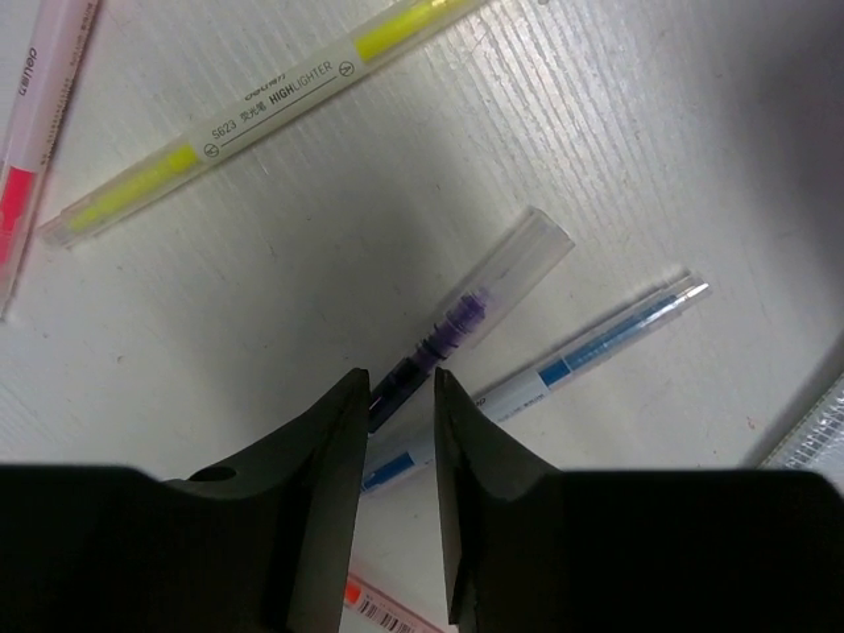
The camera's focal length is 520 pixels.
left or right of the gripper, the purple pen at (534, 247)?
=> For the purple pen at (534, 247), it's right.
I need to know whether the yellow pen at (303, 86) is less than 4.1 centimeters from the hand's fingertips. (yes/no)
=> no
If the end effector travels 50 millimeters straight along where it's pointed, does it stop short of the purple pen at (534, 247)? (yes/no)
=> no
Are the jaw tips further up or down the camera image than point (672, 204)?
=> In the camera image, the jaw tips appear further down.
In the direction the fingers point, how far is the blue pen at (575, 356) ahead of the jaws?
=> Still 1.0 centimeters.
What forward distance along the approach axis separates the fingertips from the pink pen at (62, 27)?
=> Something like 5.3 centimeters.
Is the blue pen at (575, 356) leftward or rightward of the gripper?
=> Going by the photo, right.
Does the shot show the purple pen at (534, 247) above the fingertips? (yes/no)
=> Yes.
